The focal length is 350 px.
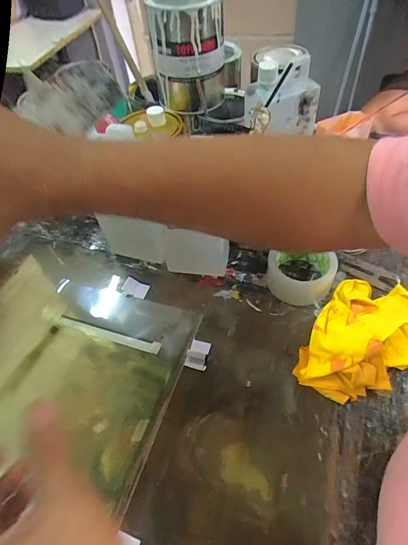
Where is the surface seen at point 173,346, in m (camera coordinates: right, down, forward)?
(-0.043, 0.106, 0.495)

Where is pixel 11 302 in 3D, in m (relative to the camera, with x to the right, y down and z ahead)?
(-0.303, 0.047, 0.559)

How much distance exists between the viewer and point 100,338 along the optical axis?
1.623 feet

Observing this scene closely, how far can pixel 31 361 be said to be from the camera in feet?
1.573

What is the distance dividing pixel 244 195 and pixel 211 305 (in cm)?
29.4

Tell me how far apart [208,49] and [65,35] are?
1.273 meters

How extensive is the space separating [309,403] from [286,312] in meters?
0.130

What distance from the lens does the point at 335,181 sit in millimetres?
239

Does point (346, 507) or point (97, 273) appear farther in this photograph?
point (97, 273)

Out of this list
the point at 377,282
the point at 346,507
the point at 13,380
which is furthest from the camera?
the point at 377,282

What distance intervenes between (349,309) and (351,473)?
0.195 metres

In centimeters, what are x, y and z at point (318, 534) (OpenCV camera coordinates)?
(11.7, 26.6, 34.4)

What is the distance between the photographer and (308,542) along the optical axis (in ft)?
1.121

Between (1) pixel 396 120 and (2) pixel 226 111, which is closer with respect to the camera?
(2) pixel 226 111

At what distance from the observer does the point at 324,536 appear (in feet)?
1.123

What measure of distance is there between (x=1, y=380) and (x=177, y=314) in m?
0.251

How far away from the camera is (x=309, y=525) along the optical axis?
0.349 meters

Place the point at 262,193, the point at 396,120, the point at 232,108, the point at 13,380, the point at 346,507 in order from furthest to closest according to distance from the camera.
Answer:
1. the point at 396,120
2. the point at 232,108
3. the point at 13,380
4. the point at 346,507
5. the point at 262,193

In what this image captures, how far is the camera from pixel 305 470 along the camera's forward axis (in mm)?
394

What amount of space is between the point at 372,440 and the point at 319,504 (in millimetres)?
95

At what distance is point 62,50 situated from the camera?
4.906 ft

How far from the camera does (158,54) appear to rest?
505 millimetres

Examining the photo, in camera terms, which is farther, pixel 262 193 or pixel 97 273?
pixel 97 273
